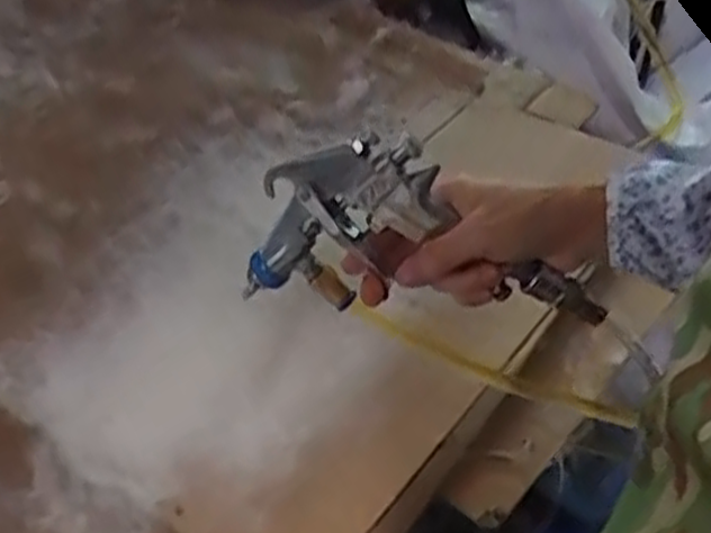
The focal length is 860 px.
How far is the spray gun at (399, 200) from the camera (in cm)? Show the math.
Edge pixels: (243, 291), (607, 312)
Actual size: about 21.7 cm
Size in pixels = sqrt((607 - 243)^2 + (312 - 291)^2) = 365 px
Distance = focal length * actual size / size in pixels = 860 * 21.7 / 365 = 51.1 cm
